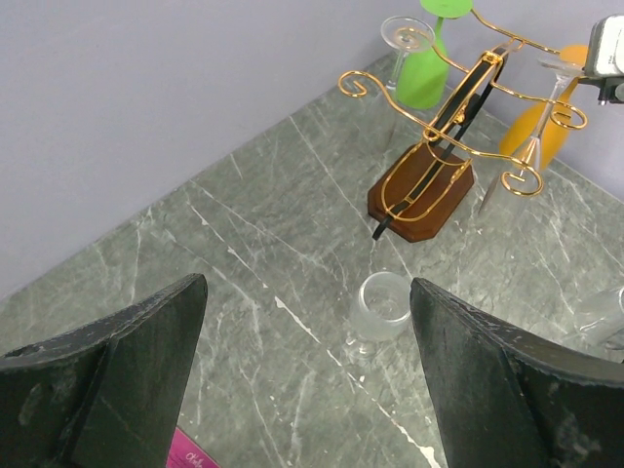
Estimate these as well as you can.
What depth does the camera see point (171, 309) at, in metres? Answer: 0.114
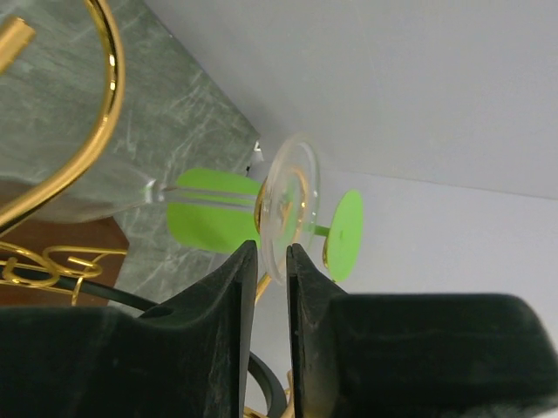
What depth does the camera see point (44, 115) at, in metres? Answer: 0.304
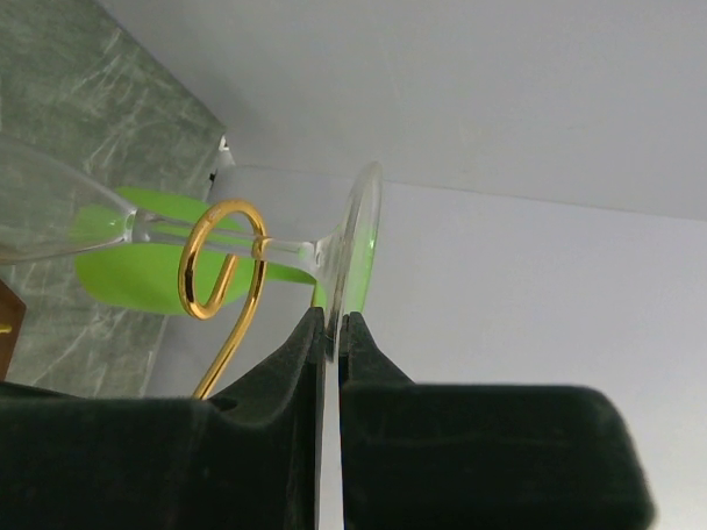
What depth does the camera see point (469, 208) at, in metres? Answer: 0.480
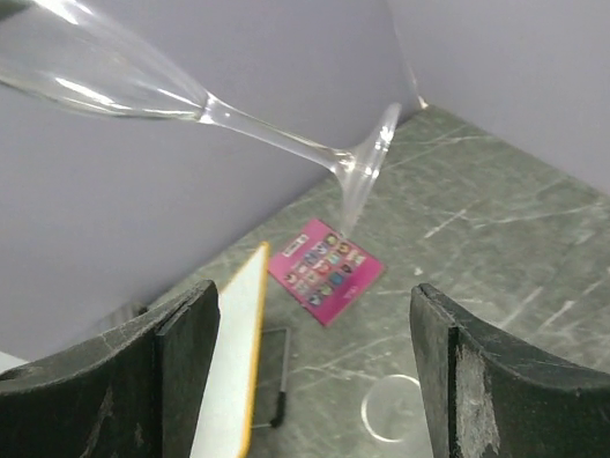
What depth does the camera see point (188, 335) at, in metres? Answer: 0.117
